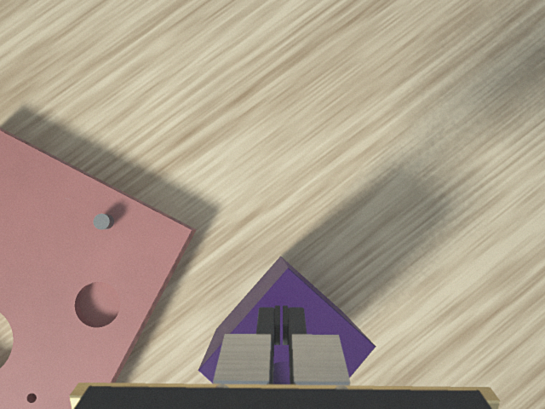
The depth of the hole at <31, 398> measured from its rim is 0.6 centimetres.
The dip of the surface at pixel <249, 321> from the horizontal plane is 1°.
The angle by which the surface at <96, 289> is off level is 0°.
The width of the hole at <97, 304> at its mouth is 2.9 centimetres.
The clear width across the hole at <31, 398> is 0.6 centimetres.
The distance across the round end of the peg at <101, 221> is 1.0 centimetres.
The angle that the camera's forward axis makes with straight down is 4°.
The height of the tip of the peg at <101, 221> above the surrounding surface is 0.7 centimetres.
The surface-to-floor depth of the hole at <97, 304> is 0.7 centimetres.
